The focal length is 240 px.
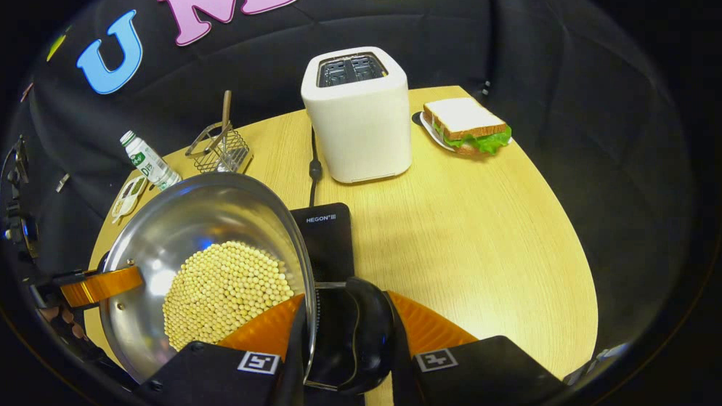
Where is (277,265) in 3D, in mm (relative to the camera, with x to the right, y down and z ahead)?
(-71, 62, 187)

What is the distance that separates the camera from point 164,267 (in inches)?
7.62

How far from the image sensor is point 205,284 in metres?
0.19

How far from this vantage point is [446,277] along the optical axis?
0.798 feet

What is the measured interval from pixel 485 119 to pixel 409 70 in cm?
45.1

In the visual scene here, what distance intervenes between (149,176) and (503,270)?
70.3 centimetres

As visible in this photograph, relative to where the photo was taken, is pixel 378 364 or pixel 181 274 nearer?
pixel 378 364

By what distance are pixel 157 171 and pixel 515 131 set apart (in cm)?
114.4

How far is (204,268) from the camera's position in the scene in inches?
7.91

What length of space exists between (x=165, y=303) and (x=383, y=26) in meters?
0.82

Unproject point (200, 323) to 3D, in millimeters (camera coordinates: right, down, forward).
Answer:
(-149, 134, 155)

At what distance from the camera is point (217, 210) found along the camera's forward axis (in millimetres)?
204

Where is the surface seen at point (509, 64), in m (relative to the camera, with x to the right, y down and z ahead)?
(0.532, -0.532, 0.547)

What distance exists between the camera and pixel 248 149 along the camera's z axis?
451 millimetres

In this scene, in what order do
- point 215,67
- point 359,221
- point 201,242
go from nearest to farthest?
1. point 201,242
2. point 359,221
3. point 215,67

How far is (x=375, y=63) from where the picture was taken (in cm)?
28.3

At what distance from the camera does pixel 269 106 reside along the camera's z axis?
2.127 ft

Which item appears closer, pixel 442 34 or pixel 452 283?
pixel 452 283

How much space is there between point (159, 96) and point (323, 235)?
79.6 centimetres

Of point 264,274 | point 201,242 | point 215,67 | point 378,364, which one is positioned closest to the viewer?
point 378,364

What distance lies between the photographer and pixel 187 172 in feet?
1.60

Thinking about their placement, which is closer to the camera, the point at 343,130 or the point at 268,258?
the point at 268,258

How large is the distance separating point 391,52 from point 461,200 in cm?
56.7
